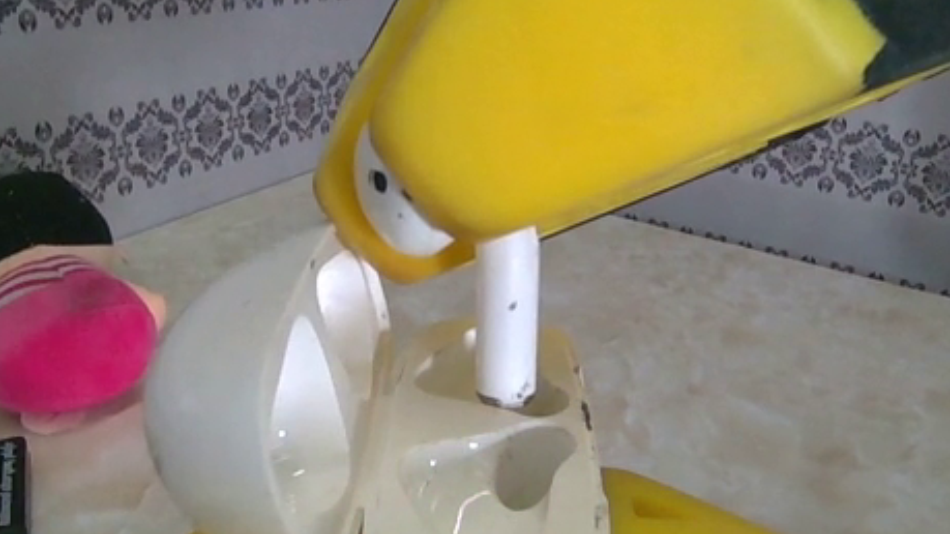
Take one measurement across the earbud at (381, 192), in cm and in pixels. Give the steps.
Physical span ≈ 1.3 cm
Endpoints: (354, 157), (430, 255)
Apparent span = √((430 − 354)² + (255 − 157)²) = 124 px
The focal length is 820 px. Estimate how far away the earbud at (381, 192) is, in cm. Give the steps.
Distance from the camera = focal length × physical span / apparent span = 820 × 1.3 / 124 = 8.6 cm
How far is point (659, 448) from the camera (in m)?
0.432
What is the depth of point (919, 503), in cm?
40.0
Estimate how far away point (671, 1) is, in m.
0.062
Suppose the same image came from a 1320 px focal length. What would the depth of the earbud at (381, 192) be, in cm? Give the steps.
Distance from the camera = focal length × physical span / apparent span = 1320 × 1.3 / 124 = 13.8 cm
